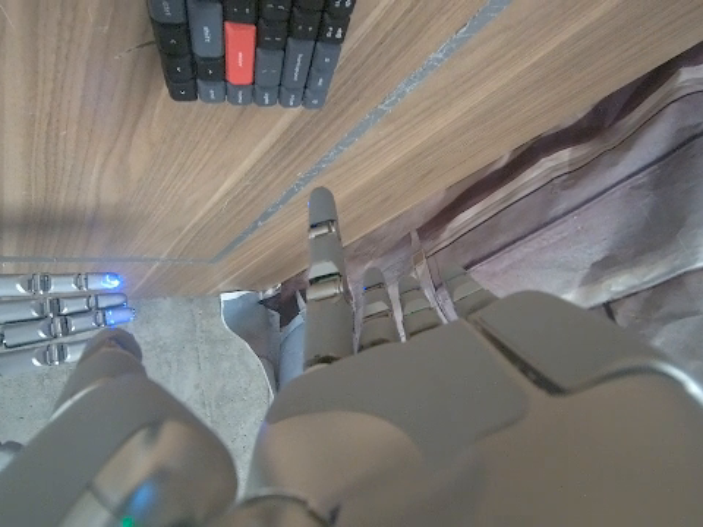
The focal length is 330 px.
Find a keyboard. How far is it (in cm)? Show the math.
Location: (248, 50)
Edges: (160, 54), (339, 54)
Apparent size = 339 − 160 = 179 px
True size ≈ 10.9 cm
Depth = focal length × true size ÷ apparent size = 330 × 10.9 ÷ 179 = 20.1 cm
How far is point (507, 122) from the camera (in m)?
0.402
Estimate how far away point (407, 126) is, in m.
0.360
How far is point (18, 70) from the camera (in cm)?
20.3
